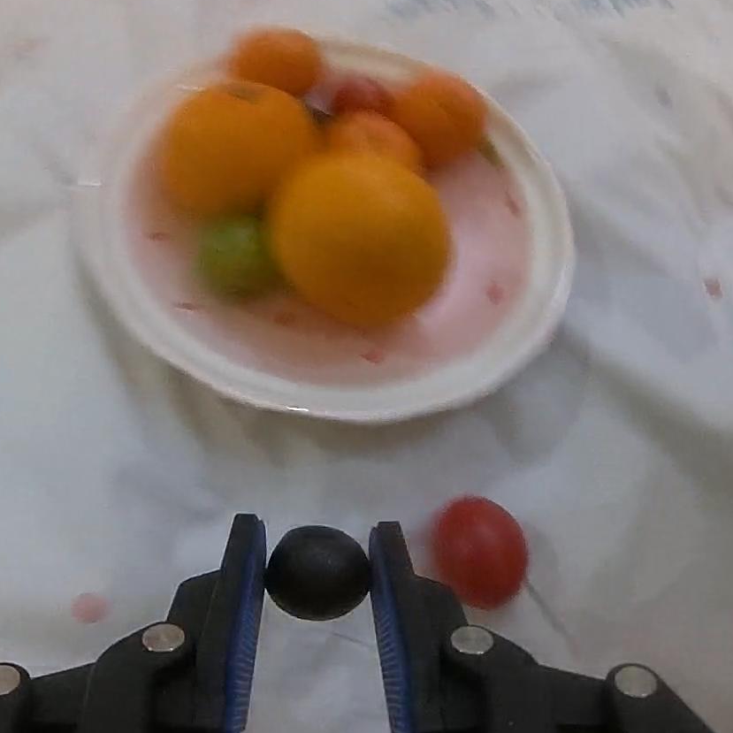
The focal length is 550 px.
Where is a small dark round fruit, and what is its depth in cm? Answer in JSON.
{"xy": [318, 567], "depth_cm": 11.4}
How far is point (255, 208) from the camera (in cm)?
20.5
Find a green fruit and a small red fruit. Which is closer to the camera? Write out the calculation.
Green fruit: pixel (234, 260), depth ≈ 20.4 cm
Small red fruit: pixel (476, 539), depth ≈ 17.6 cm
Comparison: 17.6 < 20.4
Closer to the camera: small red fruit
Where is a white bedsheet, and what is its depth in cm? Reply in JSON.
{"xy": [706, 459], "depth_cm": 19.0}
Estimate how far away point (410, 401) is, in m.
0.188
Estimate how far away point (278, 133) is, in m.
0.198
